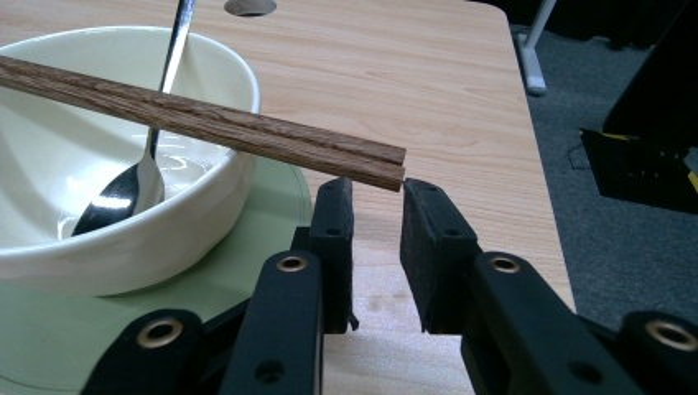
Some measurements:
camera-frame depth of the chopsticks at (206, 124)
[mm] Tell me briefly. Approximately 99 millimetres.
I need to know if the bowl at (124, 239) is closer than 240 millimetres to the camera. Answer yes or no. yes
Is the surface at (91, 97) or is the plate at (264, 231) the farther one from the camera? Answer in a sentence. That would be the plate at (264, 231).
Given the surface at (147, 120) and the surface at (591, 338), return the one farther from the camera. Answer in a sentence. I think the surface at (147, 120).
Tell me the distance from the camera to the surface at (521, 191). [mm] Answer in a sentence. That's 205 millimetres.
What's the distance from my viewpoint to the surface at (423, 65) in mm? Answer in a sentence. The camera is 289 millimetres from the surface at (423, 65).
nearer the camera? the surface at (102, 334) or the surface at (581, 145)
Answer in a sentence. The surface at (102, 334) is the nearer one.
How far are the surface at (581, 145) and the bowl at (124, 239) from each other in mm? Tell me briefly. Around 1451 millimetres.
